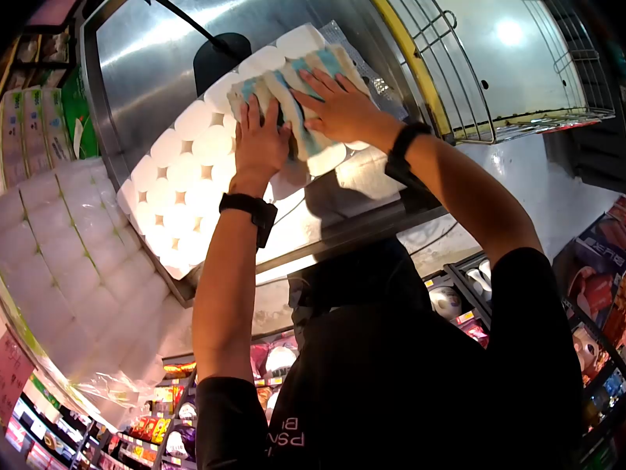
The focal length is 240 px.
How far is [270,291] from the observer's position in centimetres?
153.2

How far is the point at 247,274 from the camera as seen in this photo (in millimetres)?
280

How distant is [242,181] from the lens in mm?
315

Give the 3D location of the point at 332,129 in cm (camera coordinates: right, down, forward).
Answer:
(3.0, -16.3, 34.6)

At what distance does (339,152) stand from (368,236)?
226mm

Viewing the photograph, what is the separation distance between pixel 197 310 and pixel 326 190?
1.374 feet

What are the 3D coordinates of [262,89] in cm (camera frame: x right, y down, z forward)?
(-9.0, -26.1, 36.6)

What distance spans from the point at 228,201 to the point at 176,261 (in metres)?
0.32

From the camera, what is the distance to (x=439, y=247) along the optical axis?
1.33 m

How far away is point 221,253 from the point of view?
0.896 ft

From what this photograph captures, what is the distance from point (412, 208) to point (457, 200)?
1.072ft

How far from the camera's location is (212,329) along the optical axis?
0.761ft

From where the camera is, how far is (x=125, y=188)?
44.0 centimetres

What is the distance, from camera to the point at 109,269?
435 mm

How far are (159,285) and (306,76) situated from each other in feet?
2.08

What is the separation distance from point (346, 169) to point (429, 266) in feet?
3.71

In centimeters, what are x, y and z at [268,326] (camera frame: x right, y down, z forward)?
(-31.2, 62.8, 156.4)

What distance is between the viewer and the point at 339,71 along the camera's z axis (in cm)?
35.3
